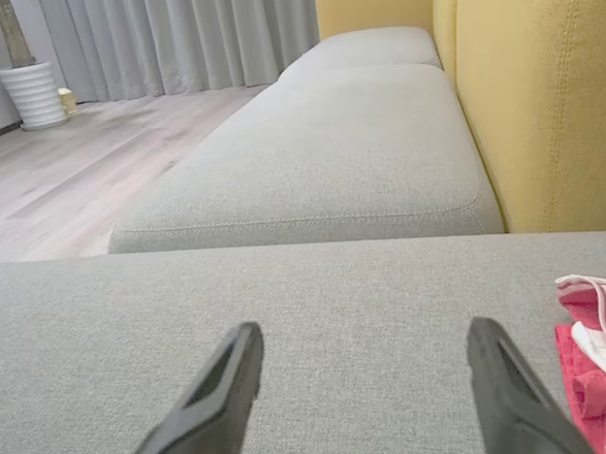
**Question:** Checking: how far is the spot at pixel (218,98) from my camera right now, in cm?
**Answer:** The spot at pixel (218,98) sits about 368.5 cm away.

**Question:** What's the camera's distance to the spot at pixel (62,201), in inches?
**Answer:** Roughly 80.5 in from the viewpoint.

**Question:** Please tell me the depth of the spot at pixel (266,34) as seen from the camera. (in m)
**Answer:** 3.800 m.

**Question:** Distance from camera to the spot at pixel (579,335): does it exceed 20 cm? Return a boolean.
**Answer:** True

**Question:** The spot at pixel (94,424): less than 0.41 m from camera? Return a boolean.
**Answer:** True

